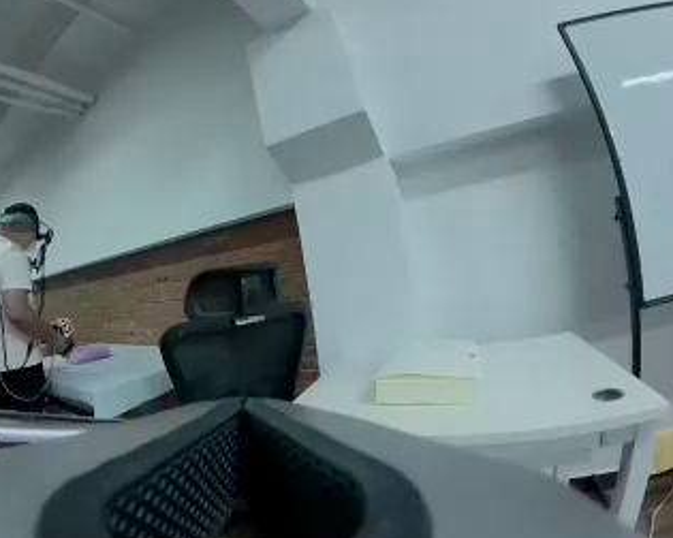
range to the point at (60, 242) ... 2.08 meters
distance from camera to the point at (152, 336) ... 1.88 meters
closer to camera (the point at (454, 334) vs the folder at (434, 376)) ... the folder at (434, 376)
viewer distance to the point at (97, 141) ... 1.86 meters
